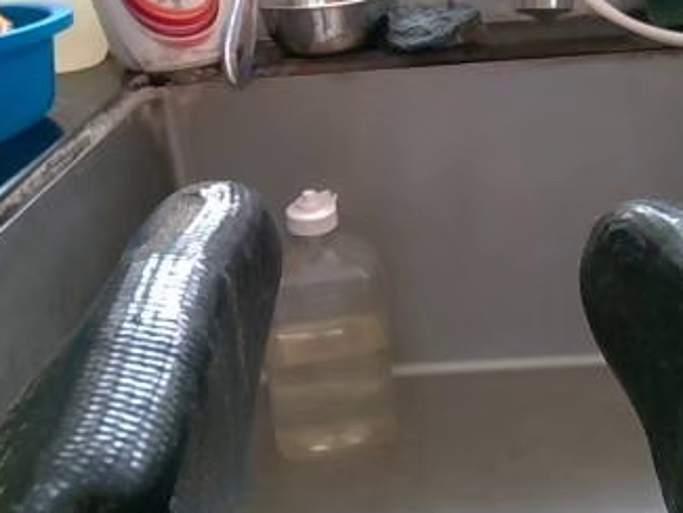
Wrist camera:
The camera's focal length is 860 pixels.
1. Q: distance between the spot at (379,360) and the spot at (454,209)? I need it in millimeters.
About 108 mm.
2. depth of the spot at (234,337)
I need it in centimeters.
About 7.8 cm.
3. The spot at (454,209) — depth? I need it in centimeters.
About 54.5 cm.
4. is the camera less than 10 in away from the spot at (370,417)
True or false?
False.
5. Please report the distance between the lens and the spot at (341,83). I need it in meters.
About 0.513 m.
